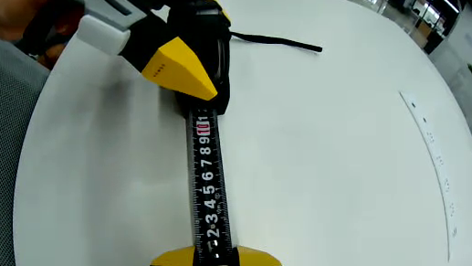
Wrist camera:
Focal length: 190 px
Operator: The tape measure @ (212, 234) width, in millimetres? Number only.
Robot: 22
